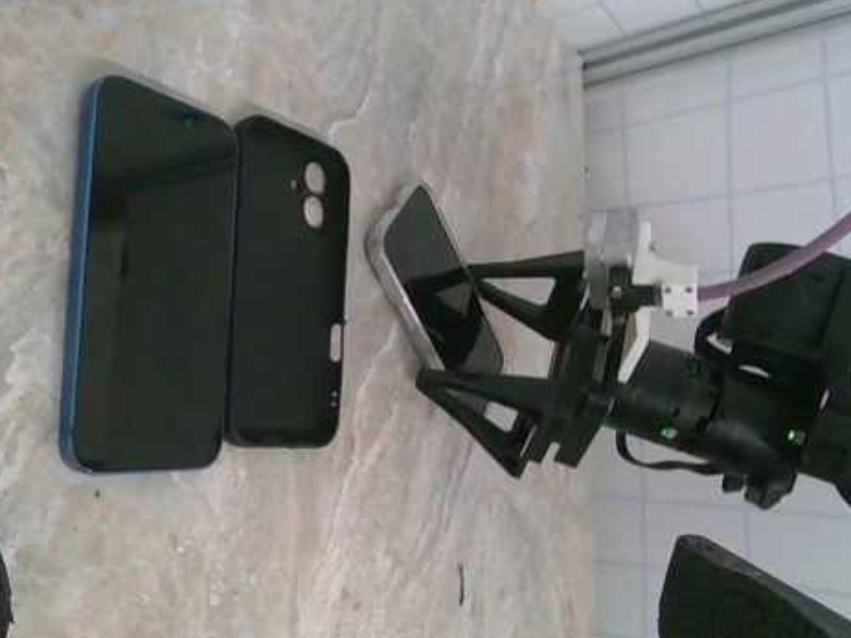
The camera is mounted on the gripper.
Bucketing x into two bins where bin 0 is the left half, which does the dark phone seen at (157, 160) fall in, column 0 or column 1?
column 0

If you pull the dark phone toward the centre of the photo, on which side of it are you, right or left?
right

